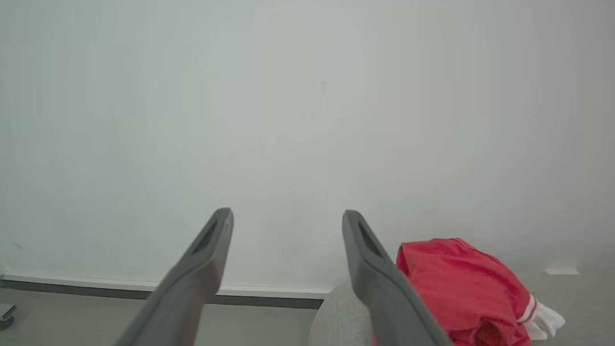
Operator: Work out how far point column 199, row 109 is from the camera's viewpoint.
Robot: 0.562m
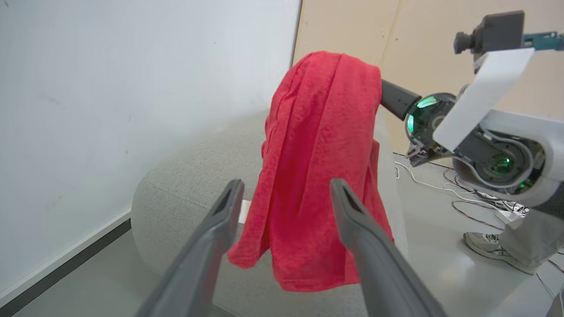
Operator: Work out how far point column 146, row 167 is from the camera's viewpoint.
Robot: 0.685m
